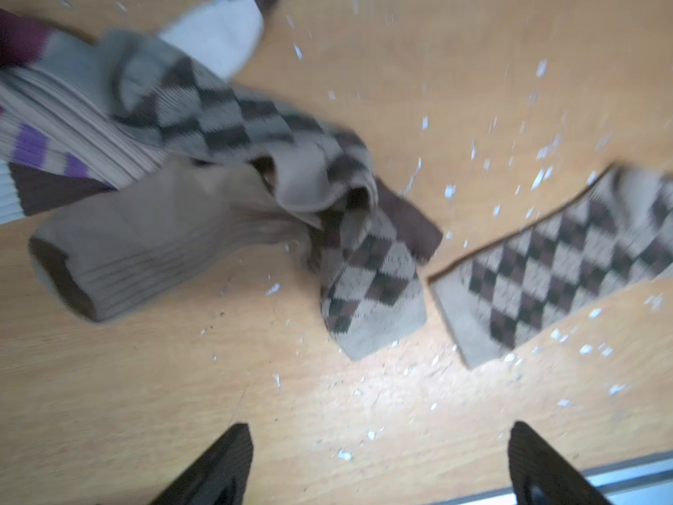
Camera view: the maroon-beige purple-striped sock at pixel [29, 142] left or right of the gripper?
a. right b. left
Answer: b. left
What is the separation between the fingertips and the plain tan brown-cuffed sock at pixel [157, 248]?
a. 139 millimeters b. 208 millimeters
Answer: b. 208 millimeters
State the distance between the gripper fingertips and the tan-brown argyle sock at pixel [604, 248].
a. 726 millimeters b. 258 millimeters c. 364 millimeters d. 514 millimeters
Answer: b. 258 millimeters
Find the depth of the maroon-beige purple-striped sock at pixel [29, 142].
a. 84 millimeters b. 175 millimeters
Answer: b. 175 millimeters
In the robot's wrist image, does the tool tip move up or down to aim at the maroon-beige purple-striped sock at pixel [29, 142]?
a. up b. down
Answer: a. up
